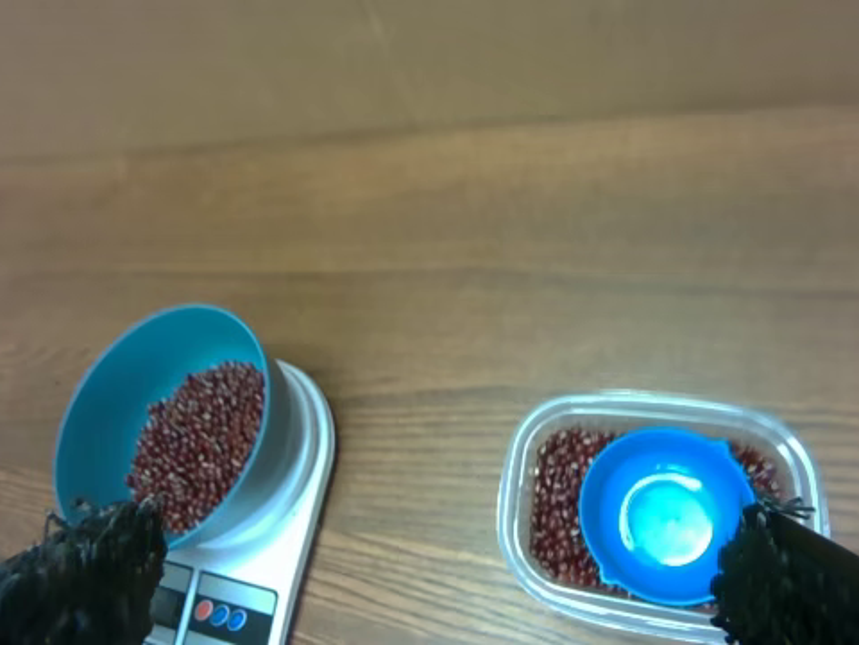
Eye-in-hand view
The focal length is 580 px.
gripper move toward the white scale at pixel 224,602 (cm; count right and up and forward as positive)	-15.9, -27.3, 20.9
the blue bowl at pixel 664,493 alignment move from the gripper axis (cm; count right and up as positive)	12.3, -16.1
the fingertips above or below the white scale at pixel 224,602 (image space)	above
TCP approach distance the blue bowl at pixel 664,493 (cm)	19.5
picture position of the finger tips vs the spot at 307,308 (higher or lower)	lower
